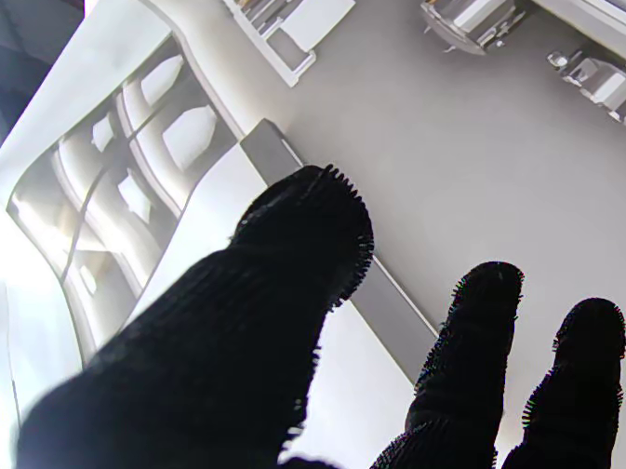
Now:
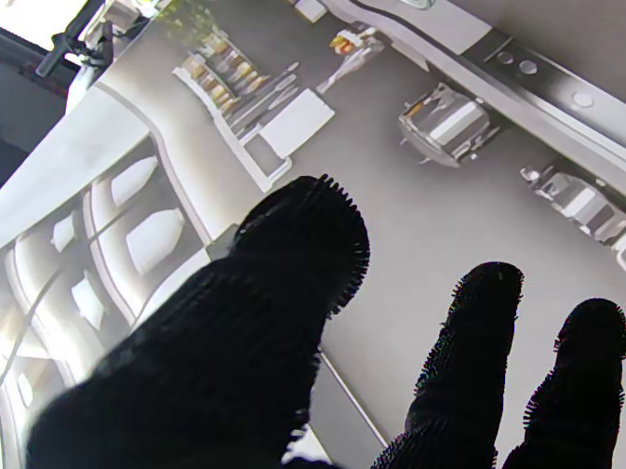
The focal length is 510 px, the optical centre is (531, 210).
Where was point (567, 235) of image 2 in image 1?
[596, 121]
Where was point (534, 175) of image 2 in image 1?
[562, 61]
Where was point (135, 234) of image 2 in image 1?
[171, 132]
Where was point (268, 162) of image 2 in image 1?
[292, 56]
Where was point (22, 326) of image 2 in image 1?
[77, 222]
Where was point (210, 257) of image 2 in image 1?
[245, 152]
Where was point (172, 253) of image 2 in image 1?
[208, 149]
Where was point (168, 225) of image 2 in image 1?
[202, 122]
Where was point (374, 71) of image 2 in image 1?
out of view
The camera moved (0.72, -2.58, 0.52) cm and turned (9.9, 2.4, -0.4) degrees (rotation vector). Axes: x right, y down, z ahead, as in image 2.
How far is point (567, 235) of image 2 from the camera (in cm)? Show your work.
Same point in image 1: (596, 121)
Lens distortion: small
Without the rotation = (596, 121) rotated by (-9.9, -2.4, 0.4) degrees = (574, 211)
Disparity in y = 211 − 235 = -24 px
Pixels from centre = 211 − 210 = 1 px
Depth = (focal length × move down − pixels from centre × move ahead) ÷ disparity = (510 × (-2.58) − 1 × 0.52) ÷ (-24) = (-1315.8 − 0.52) ÷ (-24) = -1316.32 ÷ (-24) = 54.8 cm
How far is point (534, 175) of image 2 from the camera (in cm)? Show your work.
Same point in image 1: (562, 61)
Lens distortion: small
Without the rotation = (562, 61) rotated by (-9.9, -2.4, 0.4) degrees = (541, 153)
Disparity in y = 153 − 175 = -22 px
Pixels from centre = 153 − 210 = -57 px
Depth = (focal length × move down − pixels from centre × move ahead) ÷ disparity = (510 × (-2.58) − (-57) × 0.52) ÷ (-22) = (-1315.8 − (-29.64)) ÷ (-22) = -1286.16 ÷ (-22) = 58.5 cm
